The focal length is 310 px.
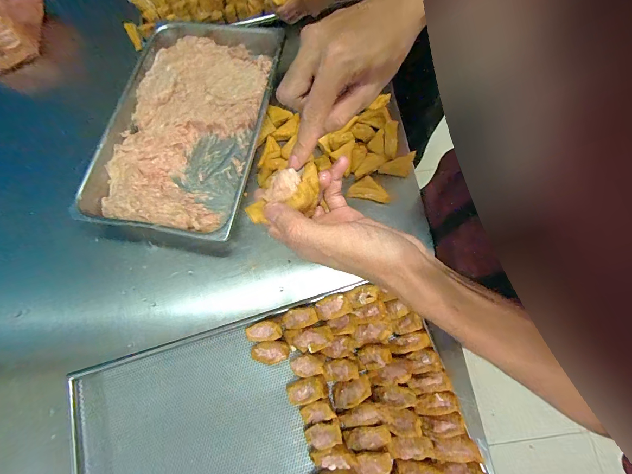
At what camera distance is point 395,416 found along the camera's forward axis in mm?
487

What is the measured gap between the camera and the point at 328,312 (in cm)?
54.8

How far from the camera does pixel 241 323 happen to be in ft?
1.844

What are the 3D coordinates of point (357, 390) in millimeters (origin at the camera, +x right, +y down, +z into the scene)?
(67, 246, 501)

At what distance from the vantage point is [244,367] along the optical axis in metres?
0.577

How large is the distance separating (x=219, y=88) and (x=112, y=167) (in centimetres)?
29.5

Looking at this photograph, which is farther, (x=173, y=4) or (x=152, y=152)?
(x=173, y=4)

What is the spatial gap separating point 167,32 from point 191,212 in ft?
1.762

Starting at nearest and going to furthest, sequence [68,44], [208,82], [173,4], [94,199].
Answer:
[94,199] → [208,82] → [173,4] → [68,44]

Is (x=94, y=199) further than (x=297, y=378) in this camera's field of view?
Yes

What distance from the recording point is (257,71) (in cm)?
72.7

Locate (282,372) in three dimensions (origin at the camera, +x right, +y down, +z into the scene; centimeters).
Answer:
(-6.0, 24.4, 56.4)

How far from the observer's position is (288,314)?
0.552 metres

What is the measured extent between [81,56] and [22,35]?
15.1 centimetres

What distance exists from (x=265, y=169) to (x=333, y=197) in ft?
1.335

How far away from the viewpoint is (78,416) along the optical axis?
0.553 metres

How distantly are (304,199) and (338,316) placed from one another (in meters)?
0.323

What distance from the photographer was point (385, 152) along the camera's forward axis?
26.73 inches

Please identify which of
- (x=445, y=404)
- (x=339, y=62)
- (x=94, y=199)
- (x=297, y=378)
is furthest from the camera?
(x=94, y=199)

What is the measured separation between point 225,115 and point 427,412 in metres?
0.703

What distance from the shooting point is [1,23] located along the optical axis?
32.36 inches

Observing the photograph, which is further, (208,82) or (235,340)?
(208,82)

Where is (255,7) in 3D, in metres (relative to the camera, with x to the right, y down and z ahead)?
(-0.160, -0.608, 0.828)
